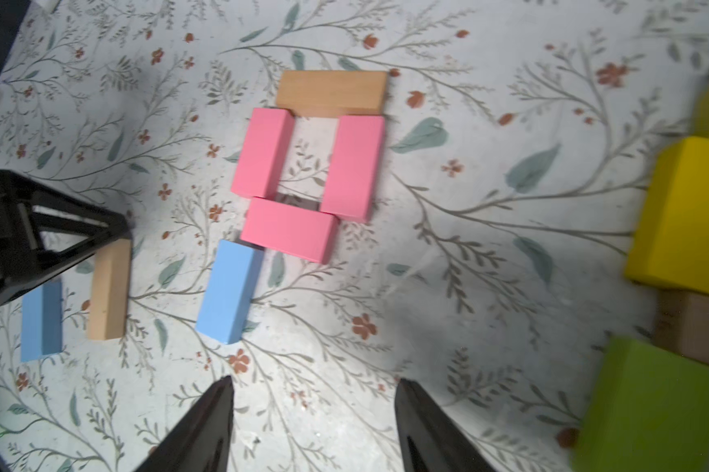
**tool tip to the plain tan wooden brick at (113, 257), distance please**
approx. 21.2cm

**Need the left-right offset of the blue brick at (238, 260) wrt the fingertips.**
5.4cm left

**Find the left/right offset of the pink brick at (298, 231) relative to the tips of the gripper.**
1.4cm left

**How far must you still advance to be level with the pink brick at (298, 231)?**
approx. 9.4cm

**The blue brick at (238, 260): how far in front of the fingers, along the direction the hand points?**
approx. 9.5cm

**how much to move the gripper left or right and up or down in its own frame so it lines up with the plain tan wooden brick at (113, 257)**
16.7cm left / 2.3cm down

